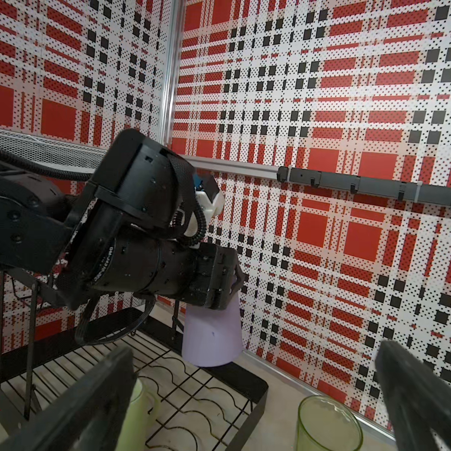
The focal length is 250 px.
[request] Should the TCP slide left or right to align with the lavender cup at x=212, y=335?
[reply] Left
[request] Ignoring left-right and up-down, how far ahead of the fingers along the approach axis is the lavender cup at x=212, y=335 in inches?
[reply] Around 6.9 in
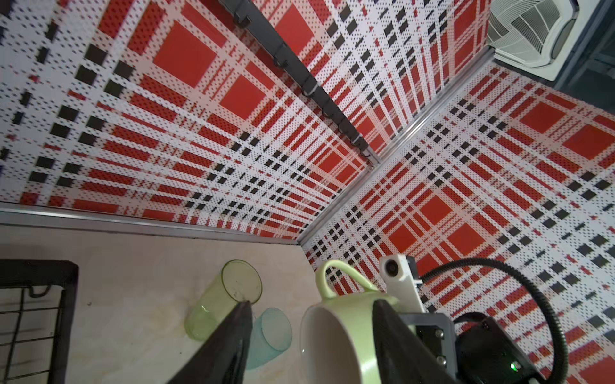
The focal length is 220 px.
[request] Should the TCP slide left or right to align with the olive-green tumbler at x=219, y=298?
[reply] Left
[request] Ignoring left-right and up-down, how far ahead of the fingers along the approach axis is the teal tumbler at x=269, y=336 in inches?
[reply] Around 7.1 in
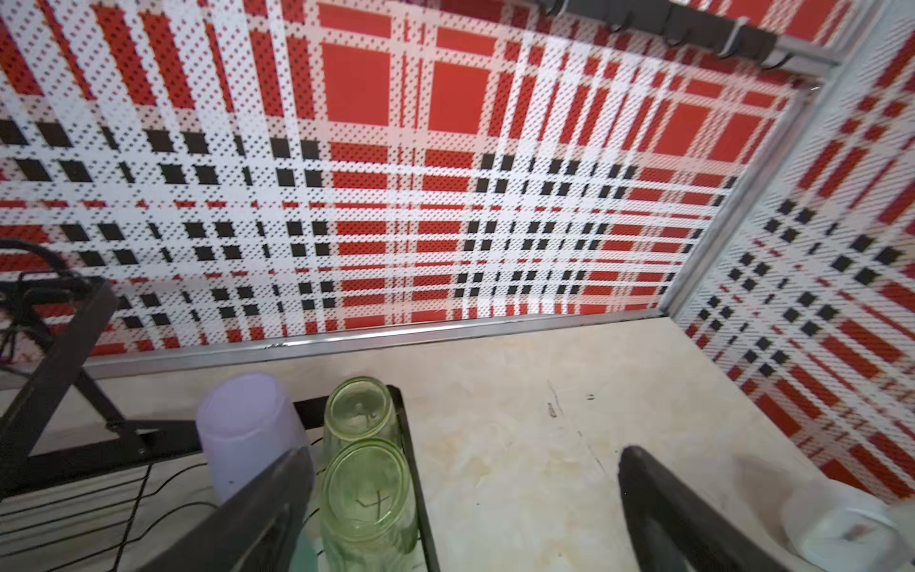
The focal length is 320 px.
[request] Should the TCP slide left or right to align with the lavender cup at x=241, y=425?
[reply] Left
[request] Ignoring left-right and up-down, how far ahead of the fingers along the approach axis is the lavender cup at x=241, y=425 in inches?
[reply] Around 4.4 in
